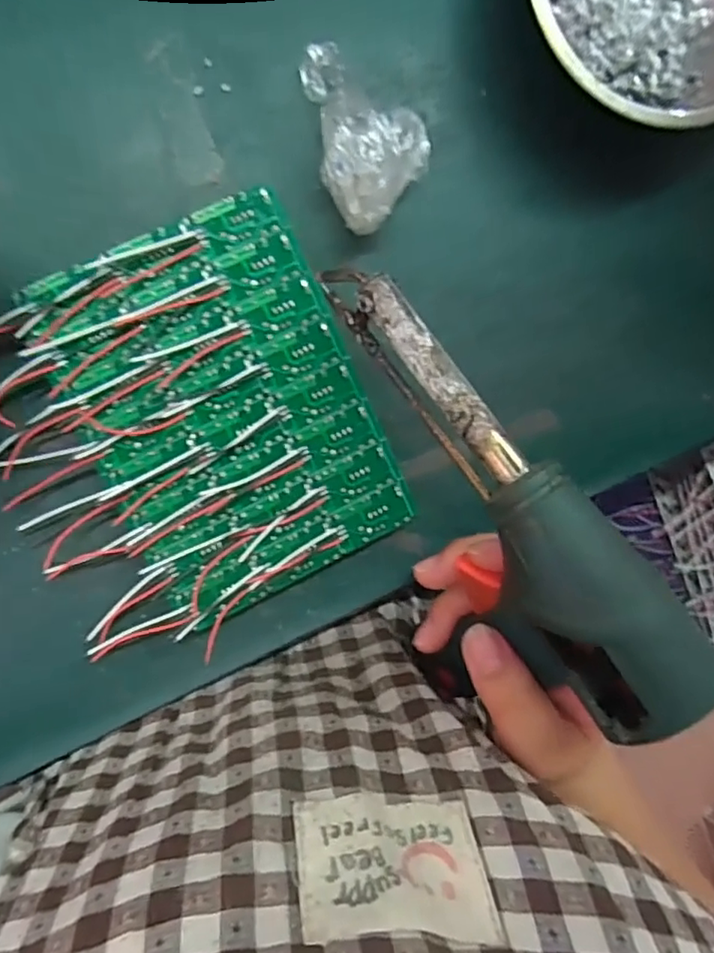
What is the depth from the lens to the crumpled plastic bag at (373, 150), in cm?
24.1
